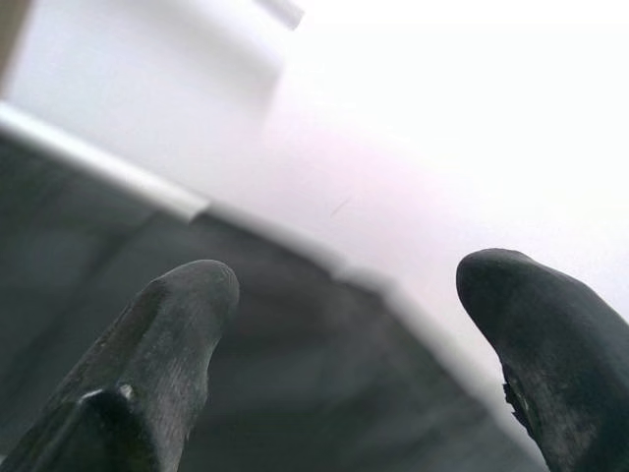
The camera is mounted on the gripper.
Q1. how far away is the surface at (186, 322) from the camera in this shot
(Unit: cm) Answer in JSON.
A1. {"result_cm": 7.1}

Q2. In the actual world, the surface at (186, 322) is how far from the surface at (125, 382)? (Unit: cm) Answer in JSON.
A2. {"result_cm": 1.6}

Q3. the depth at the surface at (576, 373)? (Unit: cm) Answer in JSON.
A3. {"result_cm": 6.3}

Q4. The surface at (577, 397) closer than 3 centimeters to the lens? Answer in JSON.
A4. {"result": false}

